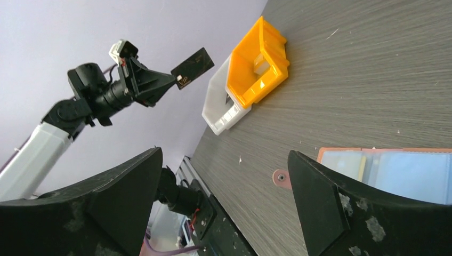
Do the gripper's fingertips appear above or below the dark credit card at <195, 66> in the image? Below.
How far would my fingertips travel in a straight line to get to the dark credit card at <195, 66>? About 336 millimetres.
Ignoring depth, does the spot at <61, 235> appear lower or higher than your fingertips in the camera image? Lower.
